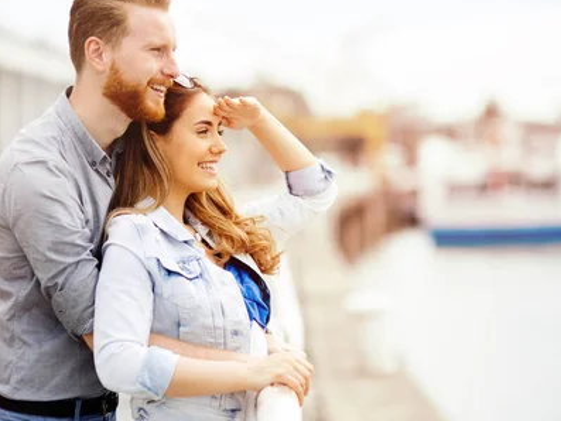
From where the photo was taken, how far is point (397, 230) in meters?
76.1

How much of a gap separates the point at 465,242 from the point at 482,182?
1077cm

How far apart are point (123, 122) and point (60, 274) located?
425 millimetres

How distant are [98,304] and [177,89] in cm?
55

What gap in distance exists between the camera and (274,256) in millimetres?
2523

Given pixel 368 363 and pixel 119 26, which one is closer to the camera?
pixel 119 26

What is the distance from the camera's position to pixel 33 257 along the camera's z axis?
2.23 meters

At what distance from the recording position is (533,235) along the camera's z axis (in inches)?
2537

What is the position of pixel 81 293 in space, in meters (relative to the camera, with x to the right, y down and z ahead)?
(-0.44, 0.18, 2.19)

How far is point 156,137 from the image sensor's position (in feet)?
7.72

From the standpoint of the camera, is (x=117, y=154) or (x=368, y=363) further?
(x=368, y=363)

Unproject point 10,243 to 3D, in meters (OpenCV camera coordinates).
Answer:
(-0.63, 0.08, 2.33)

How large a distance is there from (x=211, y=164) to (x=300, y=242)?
2644 cm

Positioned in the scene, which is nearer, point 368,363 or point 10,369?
point 10,369

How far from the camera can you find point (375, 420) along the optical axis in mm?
9768

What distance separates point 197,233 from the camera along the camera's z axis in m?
2.42

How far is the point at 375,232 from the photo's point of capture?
64.9 m

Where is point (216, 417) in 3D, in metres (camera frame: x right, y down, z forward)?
(-0.14, 0.47, 2.25)

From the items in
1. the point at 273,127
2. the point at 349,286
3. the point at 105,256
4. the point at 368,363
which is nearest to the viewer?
the point at 105,256

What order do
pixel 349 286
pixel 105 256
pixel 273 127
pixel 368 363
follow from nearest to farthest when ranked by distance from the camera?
pixel 105 256, pixel 273 127, pixel 368 363, pixel 349 286

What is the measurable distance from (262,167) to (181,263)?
68.0 m

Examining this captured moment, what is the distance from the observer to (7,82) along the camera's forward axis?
139 ft

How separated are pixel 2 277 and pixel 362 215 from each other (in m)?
56.1
